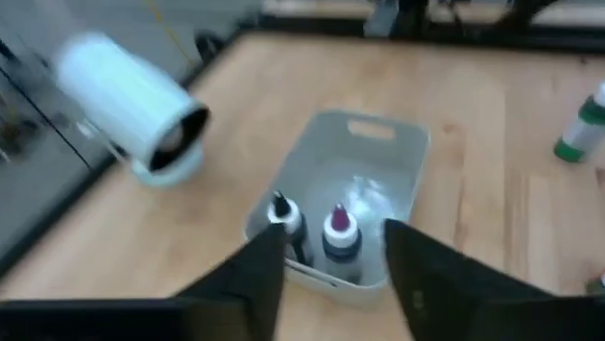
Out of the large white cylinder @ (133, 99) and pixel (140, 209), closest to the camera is the large white cylinder @ (133, 99).
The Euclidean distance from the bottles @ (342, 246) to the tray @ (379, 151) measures eighteen centimetres.
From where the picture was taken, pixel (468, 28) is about fifty-seven centimetres away.
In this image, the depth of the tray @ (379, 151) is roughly thirty-nine centimetres.
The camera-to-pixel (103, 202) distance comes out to forty-four centimetres.
